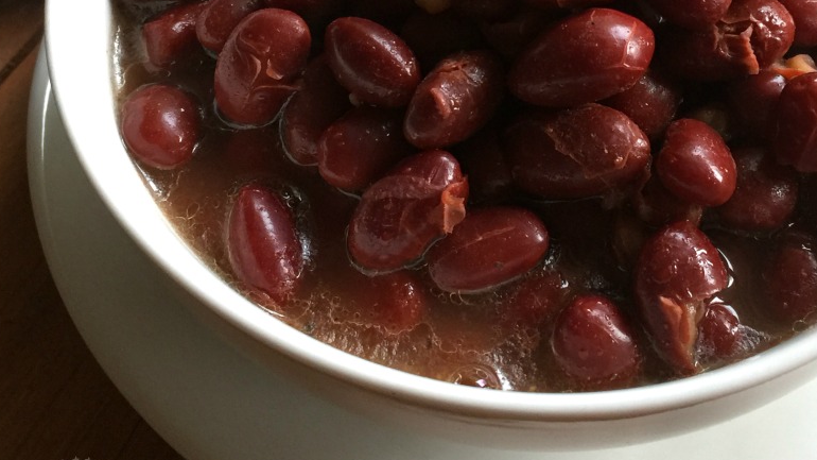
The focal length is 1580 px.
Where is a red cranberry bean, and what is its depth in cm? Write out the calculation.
Pixel: (583, 60)
Endpoints: (509, 88), (653, 34)
Apparent span = sqrt((653 - 509)^2 + (88 - 34)^2) = 154 px
Physical span ≈ 2.5 cm
Distance = focal length * physical span / apparent span = 1580 * 2.5 / 154 = 25.6 cm
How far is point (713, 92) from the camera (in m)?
0.279
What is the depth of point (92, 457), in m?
0.282
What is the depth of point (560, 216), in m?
0.271
